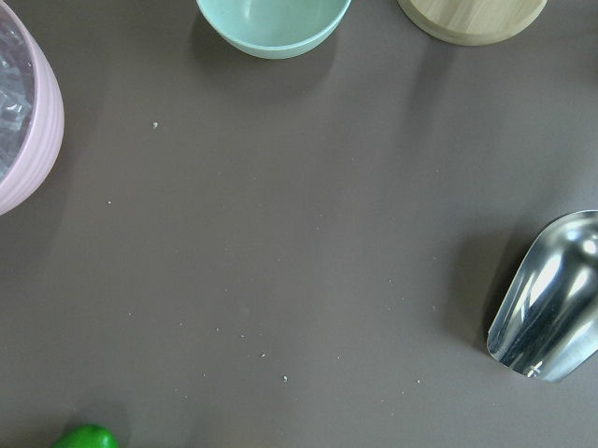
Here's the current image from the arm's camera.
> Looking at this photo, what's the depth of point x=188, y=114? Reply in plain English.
The image puts point x=188, y=114 at a depth of 39.8 cm.
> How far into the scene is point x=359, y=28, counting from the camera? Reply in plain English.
The estimated depth of point x=359, y=28 from the camera is 40.2 cm.
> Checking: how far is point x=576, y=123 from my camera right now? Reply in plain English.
Point x=576, y=123 is at a depth of 38.6 cm.
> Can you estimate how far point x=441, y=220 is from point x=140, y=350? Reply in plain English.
The direct distance between point x=140, y=350 and point x=441, y=220 works out to 28.7 cm.
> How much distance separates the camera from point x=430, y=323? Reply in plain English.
The z-distance from the camera to point x=430, y=323 is 37.1 cm.
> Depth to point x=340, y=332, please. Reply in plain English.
From the look of it, point x=340, y=332 is 37.3 cm from the camera.
